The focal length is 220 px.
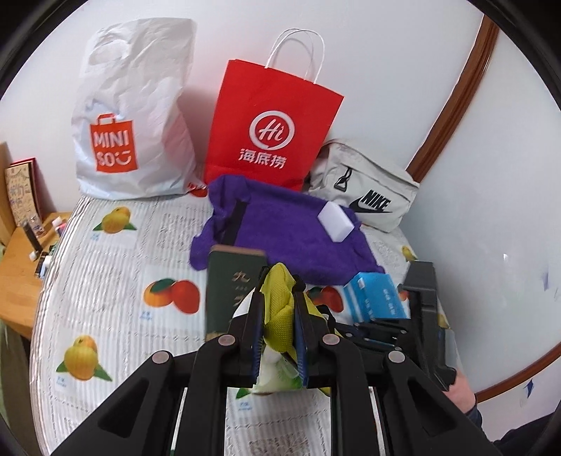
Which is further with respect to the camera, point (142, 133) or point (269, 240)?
point (269, 240)

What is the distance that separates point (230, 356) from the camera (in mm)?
70

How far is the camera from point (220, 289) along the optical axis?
0.790 ft

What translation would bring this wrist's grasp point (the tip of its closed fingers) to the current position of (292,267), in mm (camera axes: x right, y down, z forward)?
(25, 2, 210)

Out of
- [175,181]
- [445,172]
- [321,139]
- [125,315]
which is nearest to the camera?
[125,315]

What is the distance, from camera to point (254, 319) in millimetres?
88

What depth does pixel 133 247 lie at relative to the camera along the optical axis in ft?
0.95

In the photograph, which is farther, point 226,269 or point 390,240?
point 390,240

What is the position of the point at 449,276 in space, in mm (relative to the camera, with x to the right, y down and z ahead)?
(614, 116, 578)

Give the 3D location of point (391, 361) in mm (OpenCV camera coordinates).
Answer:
(41, 42, 60)

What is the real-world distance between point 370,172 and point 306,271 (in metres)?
0.33

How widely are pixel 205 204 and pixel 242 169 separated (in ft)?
0.36

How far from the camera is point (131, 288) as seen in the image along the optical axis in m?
0.25

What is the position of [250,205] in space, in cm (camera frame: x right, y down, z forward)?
(-5.6, -8.0, 44.3)

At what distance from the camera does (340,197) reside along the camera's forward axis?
1.680 feet

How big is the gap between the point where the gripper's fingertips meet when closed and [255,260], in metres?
0.16

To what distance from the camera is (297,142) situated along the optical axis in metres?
0.40

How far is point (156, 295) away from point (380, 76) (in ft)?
2.33

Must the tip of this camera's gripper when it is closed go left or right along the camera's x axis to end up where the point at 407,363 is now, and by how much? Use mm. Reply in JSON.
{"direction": "right", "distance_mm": 47}

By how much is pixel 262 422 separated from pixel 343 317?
22.2 cm

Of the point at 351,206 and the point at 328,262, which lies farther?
the point at 351,206

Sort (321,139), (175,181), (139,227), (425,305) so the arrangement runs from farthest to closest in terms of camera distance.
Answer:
1. (321,139)
2. (175,181)
3. (139,227)
4. (425,305)

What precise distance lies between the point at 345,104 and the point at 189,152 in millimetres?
416

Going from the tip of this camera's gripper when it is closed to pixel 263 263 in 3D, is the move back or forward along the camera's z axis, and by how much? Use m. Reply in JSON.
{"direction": "forward", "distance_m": 0.157}

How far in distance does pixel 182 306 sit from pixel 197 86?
0.44 metres

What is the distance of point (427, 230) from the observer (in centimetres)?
66.9

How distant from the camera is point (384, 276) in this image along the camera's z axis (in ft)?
1.19
